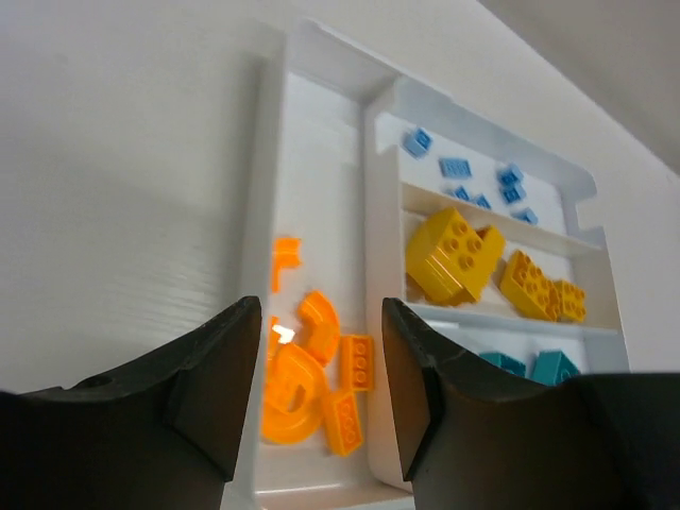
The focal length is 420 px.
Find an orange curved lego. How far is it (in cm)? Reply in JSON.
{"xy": [295, 387], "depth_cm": 22.1}
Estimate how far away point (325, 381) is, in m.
0.233
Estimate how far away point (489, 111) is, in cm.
40.6
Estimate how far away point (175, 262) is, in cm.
21.3
